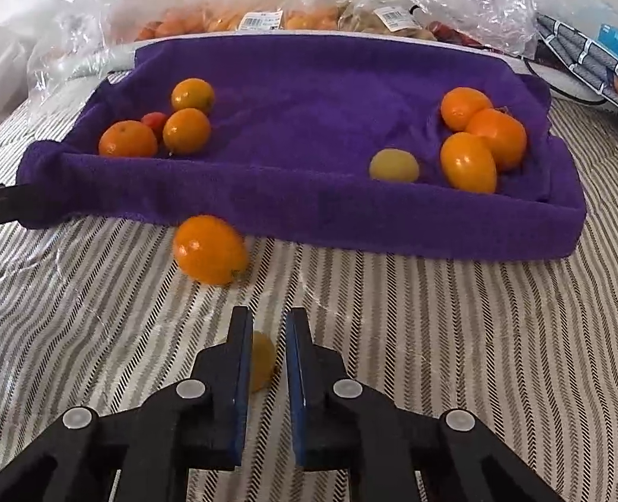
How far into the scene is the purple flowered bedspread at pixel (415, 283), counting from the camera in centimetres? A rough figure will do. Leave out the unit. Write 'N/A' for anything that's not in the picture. N/A
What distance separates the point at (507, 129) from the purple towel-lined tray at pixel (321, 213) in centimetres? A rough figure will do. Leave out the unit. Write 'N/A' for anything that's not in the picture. 13
